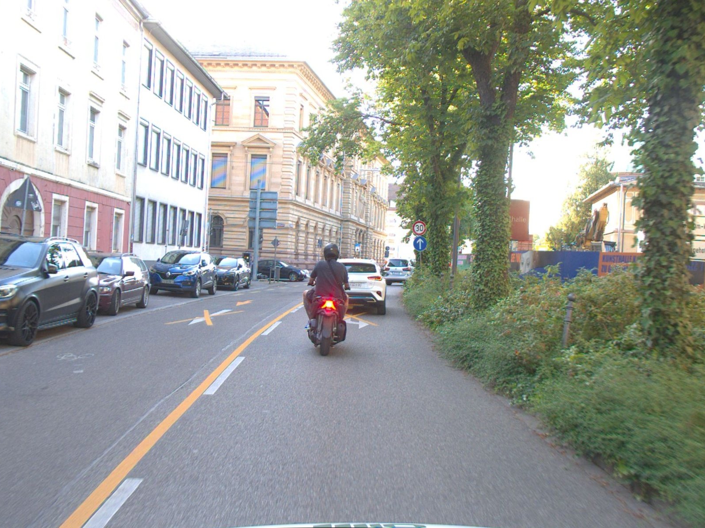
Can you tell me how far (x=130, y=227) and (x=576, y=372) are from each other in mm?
27816

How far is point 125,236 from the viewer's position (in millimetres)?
31050

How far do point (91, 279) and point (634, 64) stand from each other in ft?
35.5

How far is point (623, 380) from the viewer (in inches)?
236

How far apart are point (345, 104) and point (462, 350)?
62.0ft

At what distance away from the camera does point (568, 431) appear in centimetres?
605

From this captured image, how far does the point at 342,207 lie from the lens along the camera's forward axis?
259 ft

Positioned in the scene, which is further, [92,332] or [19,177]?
[19,177]

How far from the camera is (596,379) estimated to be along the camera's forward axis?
5.62 m

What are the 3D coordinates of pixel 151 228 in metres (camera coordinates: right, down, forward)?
(-10.00, -1.70, 35.08)

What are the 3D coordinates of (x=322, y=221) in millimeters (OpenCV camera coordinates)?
(-2916, -3990, 69195)

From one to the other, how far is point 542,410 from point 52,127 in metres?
20.4

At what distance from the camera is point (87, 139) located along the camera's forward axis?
2605 cm

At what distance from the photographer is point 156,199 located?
3512 centimetres

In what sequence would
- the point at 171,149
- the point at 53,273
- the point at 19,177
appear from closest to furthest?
the point at 53,273 < the point at 19,177 < the point at 171,149

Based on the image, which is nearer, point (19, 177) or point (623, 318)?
point (623, 318)

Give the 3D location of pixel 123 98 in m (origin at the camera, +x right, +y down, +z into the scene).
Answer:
(-9.73, -6.70, 29.85)

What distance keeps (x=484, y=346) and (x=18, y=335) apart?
719cm

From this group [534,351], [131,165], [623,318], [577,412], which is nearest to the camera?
[577,412]

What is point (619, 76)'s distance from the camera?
6.55 metres

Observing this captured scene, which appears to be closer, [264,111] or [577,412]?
[577,412]

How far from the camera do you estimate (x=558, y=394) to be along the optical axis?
22.7 ft

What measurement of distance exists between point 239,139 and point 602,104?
2076 inches
